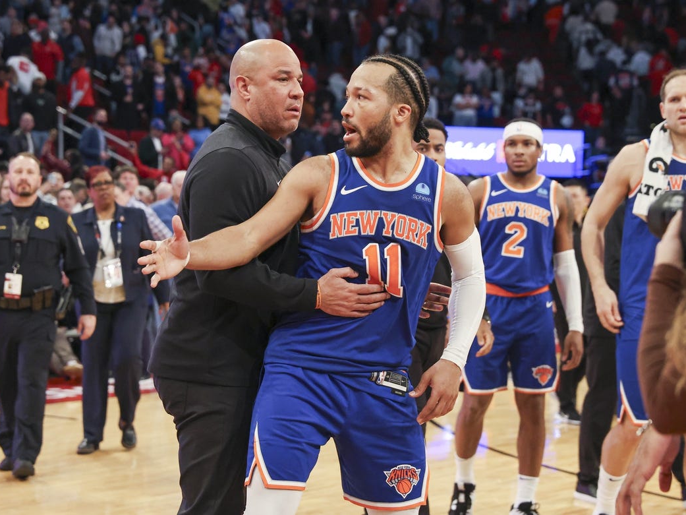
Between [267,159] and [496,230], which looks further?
[496,230]

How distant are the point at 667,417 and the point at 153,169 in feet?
43.8

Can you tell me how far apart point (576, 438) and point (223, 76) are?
12.2 metres

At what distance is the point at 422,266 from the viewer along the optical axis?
10.8ft

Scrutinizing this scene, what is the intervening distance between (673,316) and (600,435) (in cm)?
422

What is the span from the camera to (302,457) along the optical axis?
3.01 meters

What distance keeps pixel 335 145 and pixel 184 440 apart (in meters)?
13.6

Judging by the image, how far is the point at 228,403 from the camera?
3.27 metres

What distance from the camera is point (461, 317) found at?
3.49 metres

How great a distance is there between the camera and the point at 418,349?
4.68 m

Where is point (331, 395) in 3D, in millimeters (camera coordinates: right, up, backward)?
(-40, -472, -3098)

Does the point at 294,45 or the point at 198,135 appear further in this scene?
the point at 294,45

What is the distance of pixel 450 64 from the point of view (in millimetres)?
21029

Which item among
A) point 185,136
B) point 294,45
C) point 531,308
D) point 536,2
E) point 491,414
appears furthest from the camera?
point 536,2

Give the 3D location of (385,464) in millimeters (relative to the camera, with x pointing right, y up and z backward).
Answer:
(148, -713, -3131)

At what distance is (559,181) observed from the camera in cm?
1469

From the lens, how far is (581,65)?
22228 millimetres

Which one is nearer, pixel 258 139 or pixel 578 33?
pixel 258 139

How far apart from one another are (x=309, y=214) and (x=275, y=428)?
760mm

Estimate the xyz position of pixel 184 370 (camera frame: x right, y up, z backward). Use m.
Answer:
(-0.57, -0.41, -3.29)

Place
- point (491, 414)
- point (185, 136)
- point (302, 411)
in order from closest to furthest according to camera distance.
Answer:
point (302, 411) → point (491, 414) → point (185, 136)

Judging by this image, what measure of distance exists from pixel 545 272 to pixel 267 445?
2.99 metres

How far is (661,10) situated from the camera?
23.1 meters
